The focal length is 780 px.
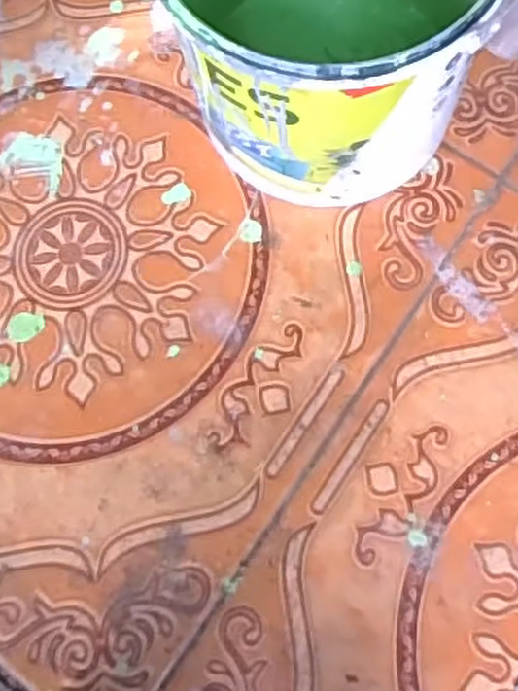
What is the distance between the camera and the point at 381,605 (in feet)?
1.524

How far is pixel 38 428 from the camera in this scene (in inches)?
19.46

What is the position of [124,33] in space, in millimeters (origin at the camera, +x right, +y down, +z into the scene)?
(-97, -223, 533)

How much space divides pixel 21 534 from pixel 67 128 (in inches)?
10.06

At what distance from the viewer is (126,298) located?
0.503 metres

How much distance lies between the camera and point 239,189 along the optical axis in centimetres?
50.8

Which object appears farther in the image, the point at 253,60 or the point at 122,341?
the point at 122,341

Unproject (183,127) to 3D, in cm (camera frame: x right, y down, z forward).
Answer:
(-5.2, -14.9, 52.0)

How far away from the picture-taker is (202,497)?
483mm

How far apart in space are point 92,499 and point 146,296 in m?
0.122

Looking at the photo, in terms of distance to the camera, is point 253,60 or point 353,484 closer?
point 253,60

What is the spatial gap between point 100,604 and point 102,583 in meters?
0.010

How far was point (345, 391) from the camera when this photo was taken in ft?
1.585

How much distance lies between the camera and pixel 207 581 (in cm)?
47.6

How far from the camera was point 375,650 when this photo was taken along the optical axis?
1.518 ft

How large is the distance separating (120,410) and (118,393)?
0.011 meters

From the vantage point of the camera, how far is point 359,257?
1.621ft

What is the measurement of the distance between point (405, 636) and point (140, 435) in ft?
0.613

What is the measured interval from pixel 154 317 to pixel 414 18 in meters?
0.265

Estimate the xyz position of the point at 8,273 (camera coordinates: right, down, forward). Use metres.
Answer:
(-0.160, -0.049, 0.513)
